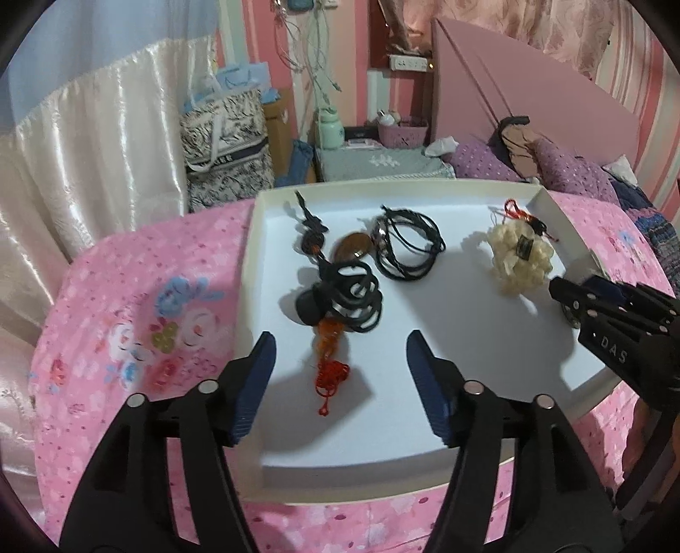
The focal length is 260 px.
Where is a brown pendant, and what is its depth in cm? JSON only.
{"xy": [353, 247], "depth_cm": 21.2}
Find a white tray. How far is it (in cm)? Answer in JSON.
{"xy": [272, 477], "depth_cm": 11.9}
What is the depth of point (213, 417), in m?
0.06
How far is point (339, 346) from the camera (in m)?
0.17
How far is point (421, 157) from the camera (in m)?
0.88
